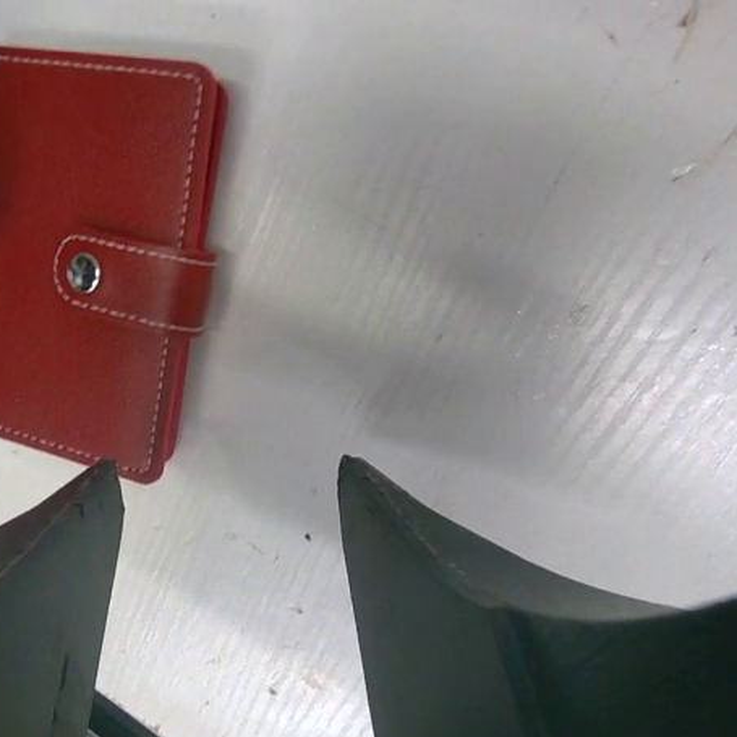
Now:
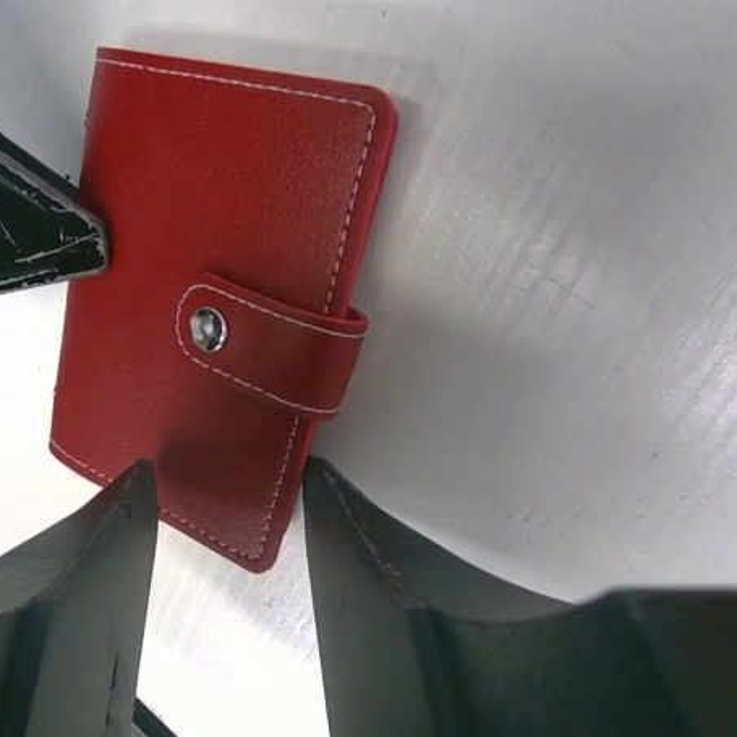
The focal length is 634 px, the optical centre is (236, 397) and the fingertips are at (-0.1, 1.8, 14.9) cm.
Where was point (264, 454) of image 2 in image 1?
[143, 375]
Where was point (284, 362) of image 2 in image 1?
[151, 291]
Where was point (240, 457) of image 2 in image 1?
[125, 380]
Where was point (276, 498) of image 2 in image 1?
[157, 412]
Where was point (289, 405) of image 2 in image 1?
[159, 327]
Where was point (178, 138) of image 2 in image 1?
[44, 116]
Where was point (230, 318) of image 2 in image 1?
[102, 260]
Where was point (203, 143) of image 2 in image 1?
[65, 118]
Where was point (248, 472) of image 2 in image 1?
[130, 393]
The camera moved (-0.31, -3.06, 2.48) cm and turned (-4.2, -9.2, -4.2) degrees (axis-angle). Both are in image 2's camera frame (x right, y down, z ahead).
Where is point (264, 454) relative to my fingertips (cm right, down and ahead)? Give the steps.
In image 1: (143, 375)
Lens distortion: small
Corrected for the turn = (143, 375) rotated by (4.2, 9.2, 4.2) degrees = (249, 326)
Parallax in y = 326 - 454 = -128 px
Pixels from centre = 326 - 397 = -71 px
Depth = (focal length · move down - pixels from centre · move ahead) / parallax = (634 · (-3.06) - (-71) · 2.48) / (-128) = (-1940.04 - (-176.08)) / (-128) = -1763.96 / (-128) = 13.8 cm
Right of the camera = (x - centre x) · depth / focal length = (264 - 236) · 13.8 / 634 = 0.6 cm
Down from the camera = (y - centre y) · depth / focal length = (454 - 397) · 13.8 / 634 = 1.2 cm
Offset = (right, down, depth) - fingertips = (0.6, 1.2, 13.8) - (-0.1, 1.8, 14.9) = (0.7, -0.6, -1.1) cm
Between the fingers? maybe
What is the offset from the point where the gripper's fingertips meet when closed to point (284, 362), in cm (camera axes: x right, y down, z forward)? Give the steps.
In image 1: (151, 291)
Lens distortion: small
Corrected for the turn = (151, 291) rotated by (4.2, 9.2, 4.2) degrees = (263, 241)
Parallax in y = 241 - 362 = -121 px
Pixels from centre = 241 - 397 = -156 px
Depth = (focal length · move down - pixels from centre · move ahead) / parallax = (634 · (-3.06) - (-156) · 2.48) / (-121) = (-1940.04 - (-386.88)) / (-121) = -1553.16 / (-121) = 12.8 cm
Right of the camera = (x - centre x) · depth / focal length = (284 - 236) · 12.8 / 634 = 1.0 cm
Down from the camera = (y - centre y) · depth / focal length = (362 - 397) · 12.8 / 634 = -0.7 cm
Offset = (right, down, depth) - fingertips = (1.0, -0.7, 12.8) - (-0.1, 1.8, 14.9) = (1.1, -2.5, -2.1) cm
Between the fingers? no
